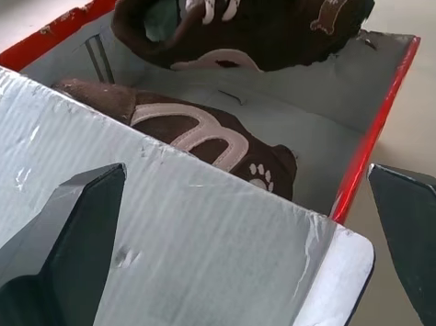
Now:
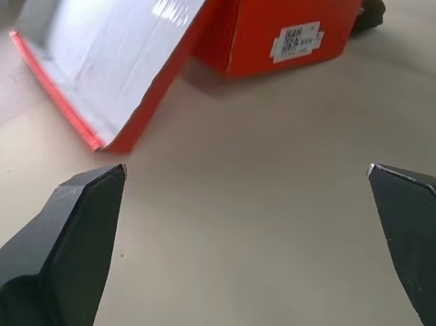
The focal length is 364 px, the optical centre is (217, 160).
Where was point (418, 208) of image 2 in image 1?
on the gripper
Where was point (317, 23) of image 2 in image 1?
moved
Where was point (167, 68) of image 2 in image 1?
moved
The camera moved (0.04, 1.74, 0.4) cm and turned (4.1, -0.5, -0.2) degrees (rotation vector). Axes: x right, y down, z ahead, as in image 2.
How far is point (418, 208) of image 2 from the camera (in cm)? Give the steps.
Same point in image 1: it moves with the camera, so can't triangulate
Depth ≈ 8.0 cm
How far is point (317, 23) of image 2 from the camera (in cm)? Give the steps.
Same point in image 1: it moved, so can't triangulate
Depth ≈ 26.4 cm
